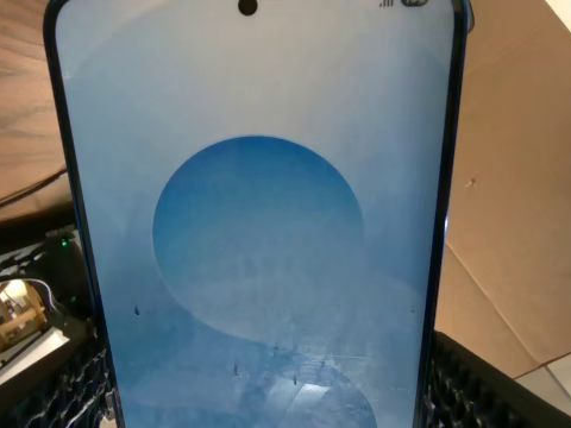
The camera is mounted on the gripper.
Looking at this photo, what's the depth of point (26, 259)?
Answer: That's 405 mm.
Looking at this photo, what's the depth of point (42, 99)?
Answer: That's 241 mm.
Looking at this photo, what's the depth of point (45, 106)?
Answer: That's 252 mm.
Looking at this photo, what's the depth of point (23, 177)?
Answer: That's 312 mm.
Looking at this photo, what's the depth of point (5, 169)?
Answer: That's 282 mm.
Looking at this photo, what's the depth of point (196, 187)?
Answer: That's 75 mm.
